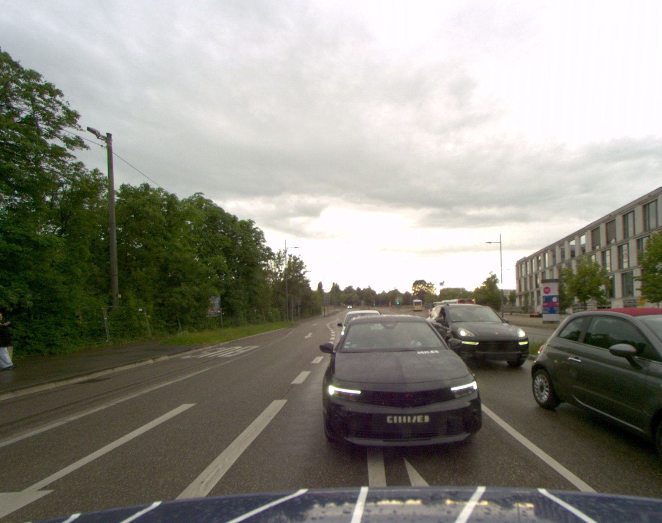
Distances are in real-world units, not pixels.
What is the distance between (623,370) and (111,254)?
24082 mm

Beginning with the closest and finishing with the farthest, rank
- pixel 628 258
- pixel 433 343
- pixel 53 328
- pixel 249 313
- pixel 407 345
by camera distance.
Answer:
pixel 433 343 < pixel 407 345 < pixel 53 328 < pixel 249 313 < pixel 628 258

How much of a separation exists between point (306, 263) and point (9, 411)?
61270 millimetres

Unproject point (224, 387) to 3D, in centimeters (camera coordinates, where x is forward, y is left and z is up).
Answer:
(806, 246, -300)

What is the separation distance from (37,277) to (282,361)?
10.0 metres

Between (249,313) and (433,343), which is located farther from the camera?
(249,313)

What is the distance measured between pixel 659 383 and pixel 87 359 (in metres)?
16.7

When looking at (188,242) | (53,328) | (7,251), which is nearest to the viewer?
(7,251)

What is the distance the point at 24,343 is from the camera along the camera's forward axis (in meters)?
14.2

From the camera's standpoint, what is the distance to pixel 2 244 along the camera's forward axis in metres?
14.1

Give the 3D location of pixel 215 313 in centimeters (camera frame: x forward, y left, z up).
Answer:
(3289, 1044, -501)

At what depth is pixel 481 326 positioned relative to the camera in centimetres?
881

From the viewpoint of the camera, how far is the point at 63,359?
13.9 meters

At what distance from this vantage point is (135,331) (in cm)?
2086

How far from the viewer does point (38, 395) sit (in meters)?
8.54

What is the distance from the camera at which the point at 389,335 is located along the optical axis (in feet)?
15.5

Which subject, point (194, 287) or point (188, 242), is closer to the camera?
point (194, 287)

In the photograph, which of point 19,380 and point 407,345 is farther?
point 19,380

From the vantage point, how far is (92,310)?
695 inches

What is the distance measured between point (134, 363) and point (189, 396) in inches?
243

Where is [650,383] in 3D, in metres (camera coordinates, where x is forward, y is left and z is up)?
(2.83, -3.02, -1.14)

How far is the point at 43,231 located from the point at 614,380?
18.1 meters

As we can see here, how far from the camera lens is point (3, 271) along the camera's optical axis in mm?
14079
